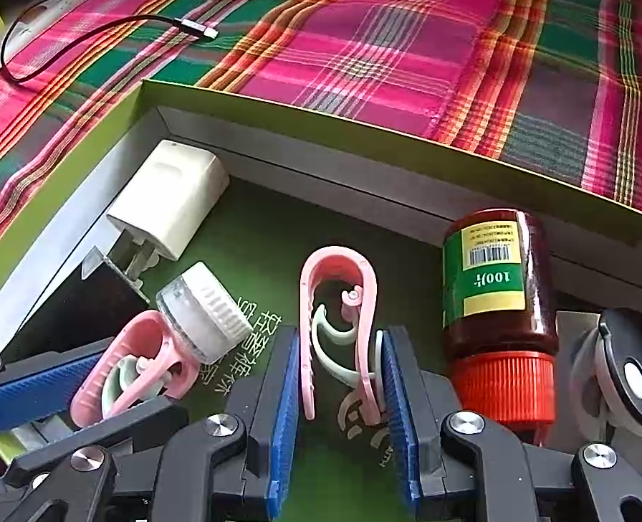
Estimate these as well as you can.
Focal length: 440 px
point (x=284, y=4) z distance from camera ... 24.8 cm.
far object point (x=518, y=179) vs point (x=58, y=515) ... Point (x=518, y=179).
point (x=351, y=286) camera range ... 13.7 cm.
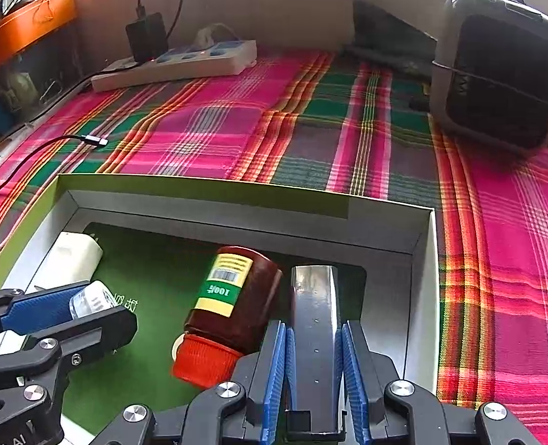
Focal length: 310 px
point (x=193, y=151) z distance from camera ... 23.3 cm.
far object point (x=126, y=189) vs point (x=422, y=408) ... Point (x=126, y=189).
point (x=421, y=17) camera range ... 29.8 cm.
